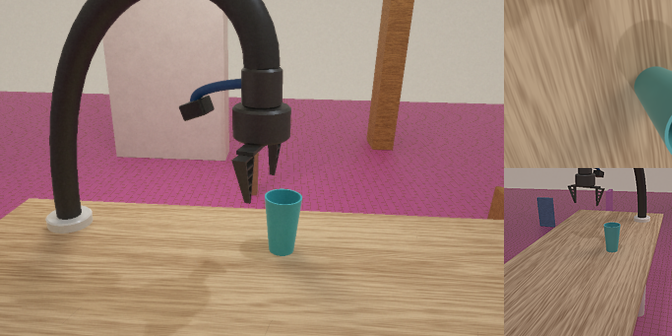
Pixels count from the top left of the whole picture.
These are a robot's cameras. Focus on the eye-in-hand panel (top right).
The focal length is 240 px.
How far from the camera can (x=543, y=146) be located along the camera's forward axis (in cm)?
31.8

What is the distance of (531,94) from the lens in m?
0.291

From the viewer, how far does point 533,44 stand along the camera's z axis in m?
0.272

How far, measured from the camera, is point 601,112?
313mm

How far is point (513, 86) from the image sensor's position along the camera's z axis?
28.4cm

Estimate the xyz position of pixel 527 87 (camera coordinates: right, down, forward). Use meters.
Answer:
(-0.076, 0.004, 0.287)

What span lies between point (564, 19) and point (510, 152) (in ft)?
0.627

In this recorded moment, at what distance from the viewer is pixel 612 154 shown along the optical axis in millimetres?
337

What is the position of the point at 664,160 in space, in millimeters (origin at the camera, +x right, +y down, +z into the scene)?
(107, 110, 351)

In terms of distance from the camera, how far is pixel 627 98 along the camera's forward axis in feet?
1.020

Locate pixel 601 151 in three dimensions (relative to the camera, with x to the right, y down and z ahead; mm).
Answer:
(19, 94, 333)

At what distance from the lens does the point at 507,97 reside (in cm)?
28.8

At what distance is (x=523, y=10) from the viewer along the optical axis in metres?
0.258
